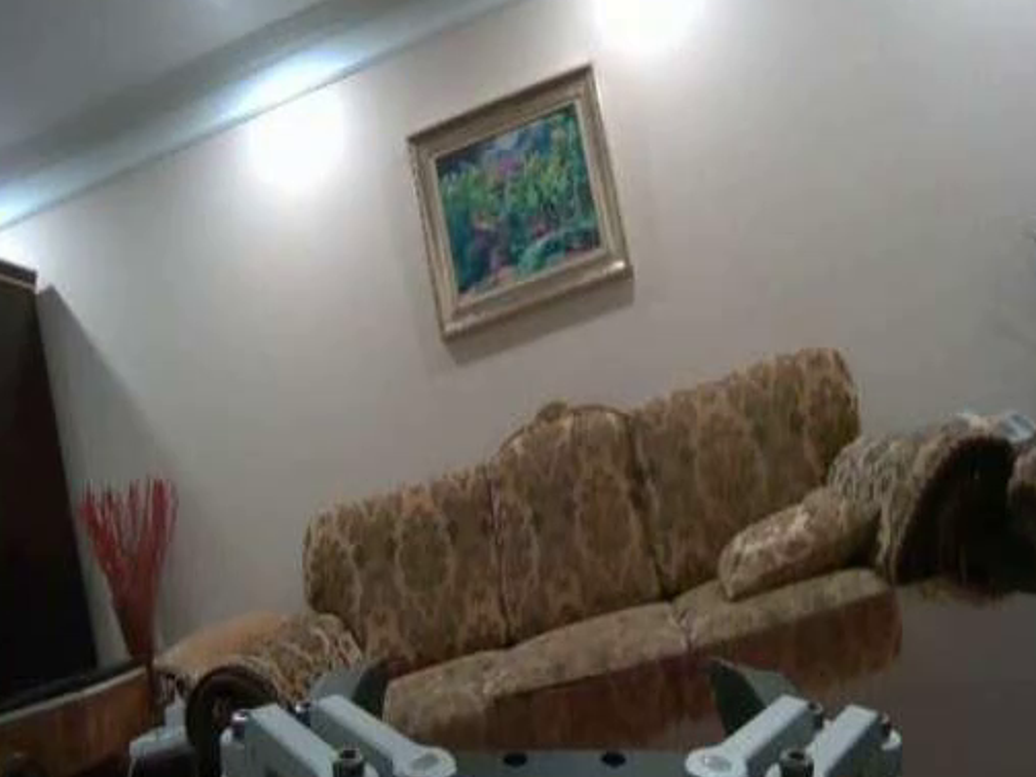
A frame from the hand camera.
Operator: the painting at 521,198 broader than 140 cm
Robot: Nope
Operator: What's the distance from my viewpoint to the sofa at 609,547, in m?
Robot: Approximately 2.346 m
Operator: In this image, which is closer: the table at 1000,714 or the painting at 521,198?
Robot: The table
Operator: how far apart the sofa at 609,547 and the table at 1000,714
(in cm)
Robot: Approximately 161.9 cm
